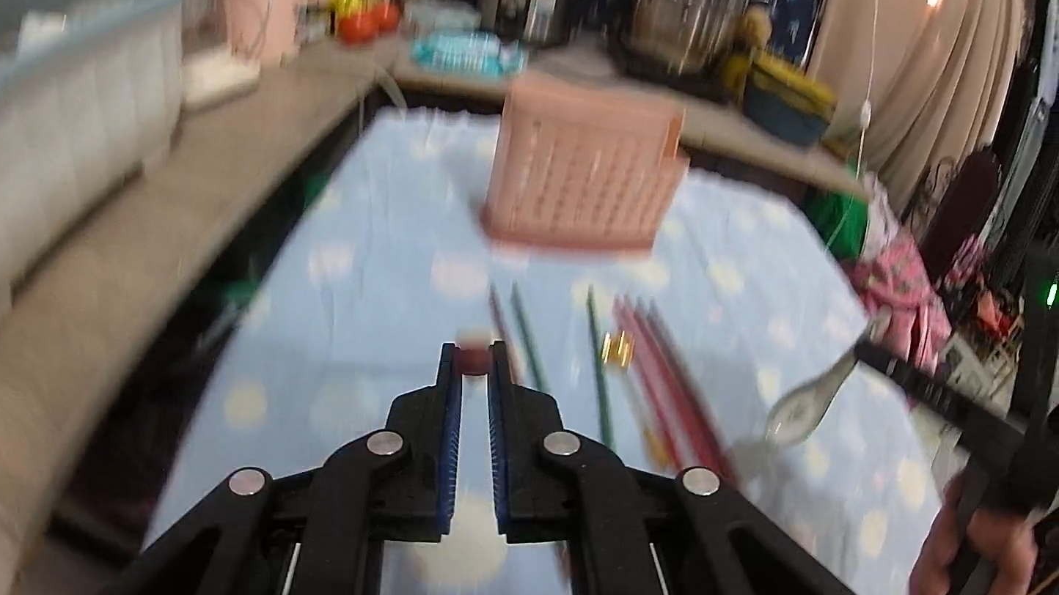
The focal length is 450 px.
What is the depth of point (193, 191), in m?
0.359
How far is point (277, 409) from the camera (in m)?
0.263
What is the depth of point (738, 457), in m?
0.273
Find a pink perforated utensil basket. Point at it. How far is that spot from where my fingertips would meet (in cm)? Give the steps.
Where the fingertips would meet: pixel (472, 356), depth ~ 13.1 cm
Pink perforated utensil basket: pixel (588, 171), depth ~ 38.8 cm
Forward = object depth - fingertip depth = 38.8 - 13.1 = 25.7 cm
Right of the fingertips ~ 10.2 cm
Down from the fingertips ~ -9.4 cm
Straight-line distance = sqrt(forward**2 + right**2 + down**2) = sqrt(25.7**2 + 10.2**2 + (-9.4)**2) = 29.2 cm
